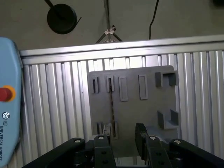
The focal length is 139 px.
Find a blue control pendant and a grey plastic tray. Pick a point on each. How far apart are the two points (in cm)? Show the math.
Blue control pendant: at (9, 104), depth ≈ 30.5 cm
Grey plastic tray: at (146, 111), depth ≈ 33.4 cm
Difference across the image ≈ 31.4 cm
Depth difference = 33.4 - 30.5 = 2.9 cm
Total distance = √(difference across the image² + depth difference²) = √(31.4² + 2.9²) = 31.5 cm
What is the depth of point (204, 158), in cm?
8.8
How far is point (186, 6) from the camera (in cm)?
110.0
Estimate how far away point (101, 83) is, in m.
0.33
